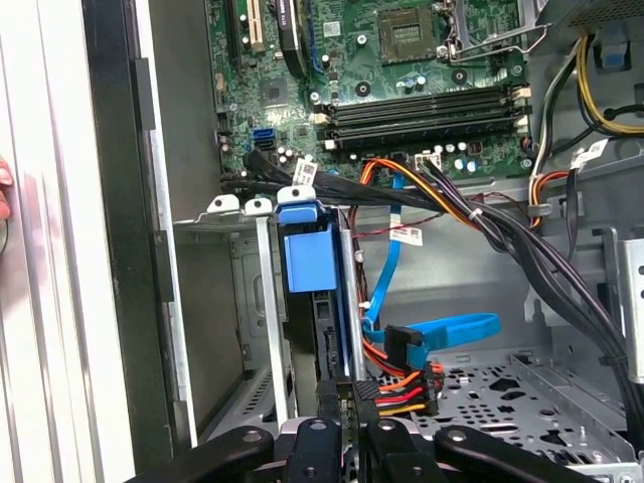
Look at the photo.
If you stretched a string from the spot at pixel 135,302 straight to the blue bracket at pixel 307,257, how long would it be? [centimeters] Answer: 7.7 centimeters
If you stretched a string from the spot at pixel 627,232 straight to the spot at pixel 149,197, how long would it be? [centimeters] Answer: 24.2 centimeters
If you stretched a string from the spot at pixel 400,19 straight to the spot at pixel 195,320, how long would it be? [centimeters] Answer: 27.3 centimeters
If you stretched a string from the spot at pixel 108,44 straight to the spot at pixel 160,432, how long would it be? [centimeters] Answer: 16.9 centimeters
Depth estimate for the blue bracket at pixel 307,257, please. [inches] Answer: 7.1 inches
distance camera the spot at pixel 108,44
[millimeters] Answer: 170 millimeters
